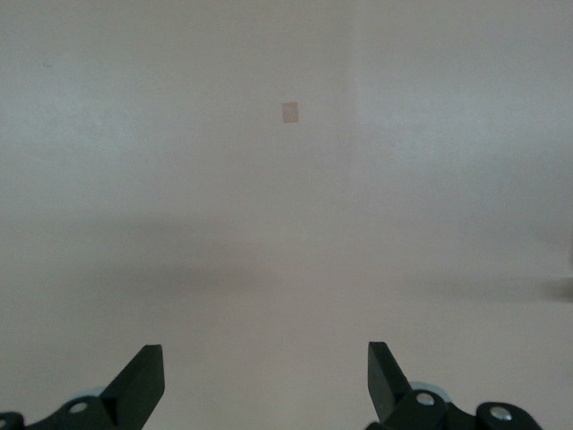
| deeper object, the spot at (144, 56) vs the spot at (106, 407) | spot at (144, 56) |
| range the spot at (144, 56) to the spot at (286, 294) (m) | 0.42 |
| estimated depth of the spot at (218, 329) (m) | 0.58 |
| the spot at (335, 233) depth from viewpoint (m) | 0.55 |
